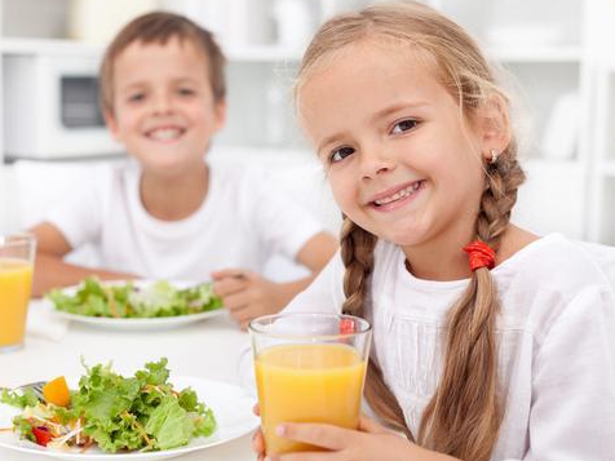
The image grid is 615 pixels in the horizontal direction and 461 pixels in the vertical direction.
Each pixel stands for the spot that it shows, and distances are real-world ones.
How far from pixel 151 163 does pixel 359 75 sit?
1140 mm

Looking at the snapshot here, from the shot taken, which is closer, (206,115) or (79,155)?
(206,115)

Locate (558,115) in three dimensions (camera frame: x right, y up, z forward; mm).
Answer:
(807, 370, 3234)

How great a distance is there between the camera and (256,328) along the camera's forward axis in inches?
34.7

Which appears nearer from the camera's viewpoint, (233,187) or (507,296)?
(507,296)

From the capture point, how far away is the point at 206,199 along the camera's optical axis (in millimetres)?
2207

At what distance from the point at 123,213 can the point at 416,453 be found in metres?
1.42

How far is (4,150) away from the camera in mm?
3321

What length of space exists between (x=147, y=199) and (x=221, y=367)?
96 cm

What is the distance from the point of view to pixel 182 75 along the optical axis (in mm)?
2137

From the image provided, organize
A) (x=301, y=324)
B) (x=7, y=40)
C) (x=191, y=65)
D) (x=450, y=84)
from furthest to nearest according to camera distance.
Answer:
(x=7, y=40)
(x=191, y=65)
(x=450, y=84)
(x=301, y=324)

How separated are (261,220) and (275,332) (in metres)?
1.26

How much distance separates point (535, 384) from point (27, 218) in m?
1.66

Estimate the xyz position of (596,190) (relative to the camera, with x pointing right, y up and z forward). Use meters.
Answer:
(0.89, 0.12, 3.10)

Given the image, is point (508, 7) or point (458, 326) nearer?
point (458, 326)

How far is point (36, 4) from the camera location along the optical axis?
367cm

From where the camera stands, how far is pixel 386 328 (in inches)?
46.0

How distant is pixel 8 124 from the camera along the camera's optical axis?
131 inches

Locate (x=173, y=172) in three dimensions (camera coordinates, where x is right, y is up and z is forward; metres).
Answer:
(-0.29, 0.13, 2.14)

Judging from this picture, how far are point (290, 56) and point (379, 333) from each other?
237 cm

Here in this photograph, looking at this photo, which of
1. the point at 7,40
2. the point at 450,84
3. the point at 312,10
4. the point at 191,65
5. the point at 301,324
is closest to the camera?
the point at 301,324

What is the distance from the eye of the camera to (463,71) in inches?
42.8

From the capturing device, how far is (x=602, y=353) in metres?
0.95
